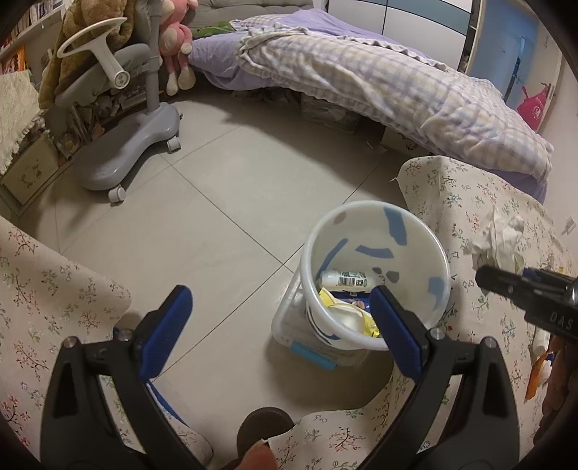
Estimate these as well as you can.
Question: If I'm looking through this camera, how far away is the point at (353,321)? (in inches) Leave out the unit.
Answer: 11.1

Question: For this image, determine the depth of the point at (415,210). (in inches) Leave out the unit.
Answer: 17.4

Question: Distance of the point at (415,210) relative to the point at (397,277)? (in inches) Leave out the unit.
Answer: 8.2

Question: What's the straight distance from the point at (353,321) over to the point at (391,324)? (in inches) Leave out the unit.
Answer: 8.9

